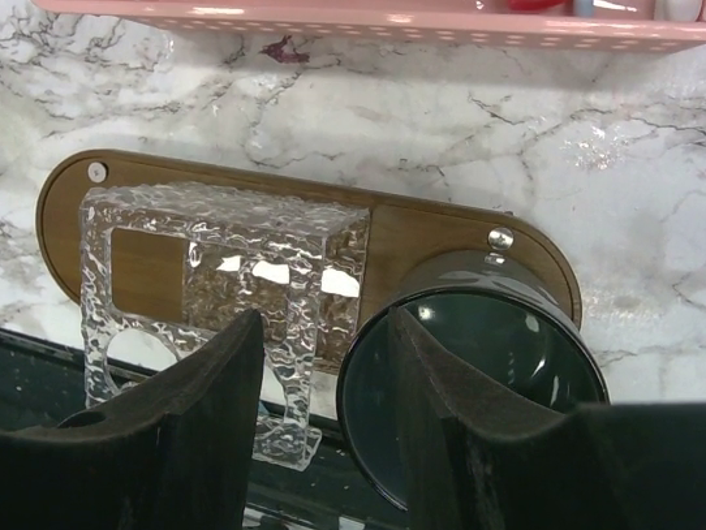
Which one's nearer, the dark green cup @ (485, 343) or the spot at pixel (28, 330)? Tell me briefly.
The dark green cup @ (485, 343) is nearer the lens.

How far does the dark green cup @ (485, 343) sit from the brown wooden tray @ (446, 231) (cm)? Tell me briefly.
I'd say 5.7 cm.

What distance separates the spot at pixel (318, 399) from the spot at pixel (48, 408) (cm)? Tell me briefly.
It comes to 21.0 cm.

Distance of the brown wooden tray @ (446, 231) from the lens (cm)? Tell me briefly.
24.7 cm from the camera.

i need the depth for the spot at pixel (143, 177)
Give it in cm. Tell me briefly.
27.8 cm, roughly.

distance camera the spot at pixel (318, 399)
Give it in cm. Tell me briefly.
That's 31.6 cm.

